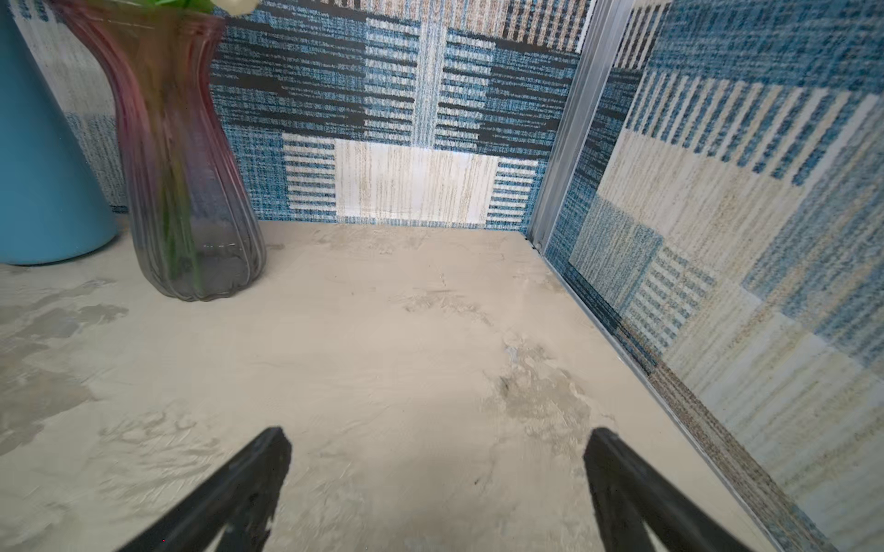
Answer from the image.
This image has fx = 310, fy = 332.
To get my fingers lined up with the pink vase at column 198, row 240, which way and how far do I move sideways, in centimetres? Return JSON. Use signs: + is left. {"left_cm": 21.1}
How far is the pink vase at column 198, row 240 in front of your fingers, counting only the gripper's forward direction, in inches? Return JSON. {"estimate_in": 7.9}
